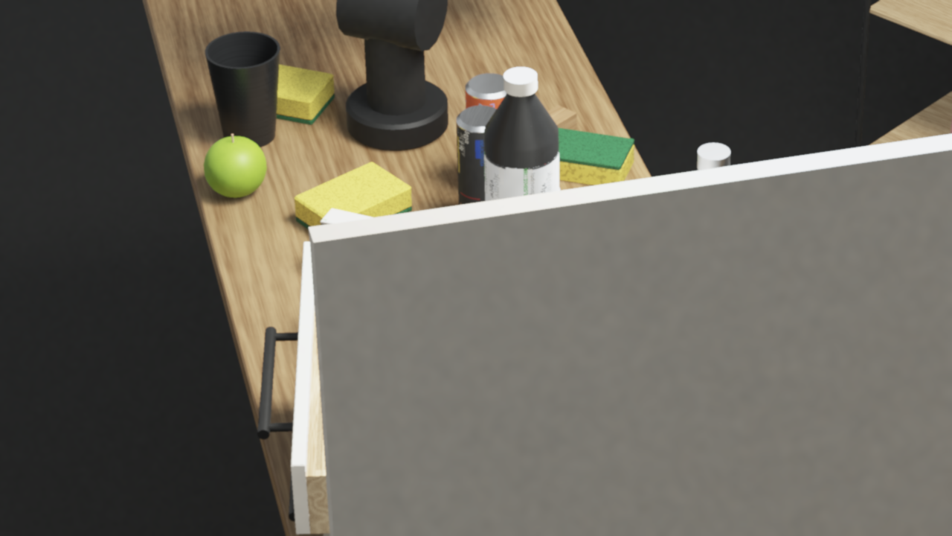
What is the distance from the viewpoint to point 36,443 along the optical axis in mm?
3806

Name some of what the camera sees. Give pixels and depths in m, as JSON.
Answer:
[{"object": "sponge", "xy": [593, 157], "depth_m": 2.945}]

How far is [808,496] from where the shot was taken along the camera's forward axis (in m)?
2.094

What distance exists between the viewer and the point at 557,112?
9.970 feet

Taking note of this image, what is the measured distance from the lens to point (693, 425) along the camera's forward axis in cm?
202.6

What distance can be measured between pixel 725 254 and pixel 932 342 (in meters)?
0.203

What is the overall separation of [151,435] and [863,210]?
2034 millimetres

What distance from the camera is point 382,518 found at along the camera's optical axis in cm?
200.6

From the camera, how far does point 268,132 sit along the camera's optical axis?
303.3cm

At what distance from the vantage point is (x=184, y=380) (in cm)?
392.4

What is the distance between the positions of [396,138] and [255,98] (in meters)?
0.166

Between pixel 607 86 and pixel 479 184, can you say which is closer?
pixel 479 184

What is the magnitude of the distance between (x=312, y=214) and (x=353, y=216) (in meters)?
0.094

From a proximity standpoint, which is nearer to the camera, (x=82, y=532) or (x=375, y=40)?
(x=375, y=40)

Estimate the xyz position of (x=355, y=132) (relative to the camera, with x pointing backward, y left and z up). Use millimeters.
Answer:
(-3033, 138, 155)

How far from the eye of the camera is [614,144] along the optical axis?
2.967m

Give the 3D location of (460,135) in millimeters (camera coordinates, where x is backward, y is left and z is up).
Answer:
(-2820, 16, 142)

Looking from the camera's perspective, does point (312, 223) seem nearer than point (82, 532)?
Yes
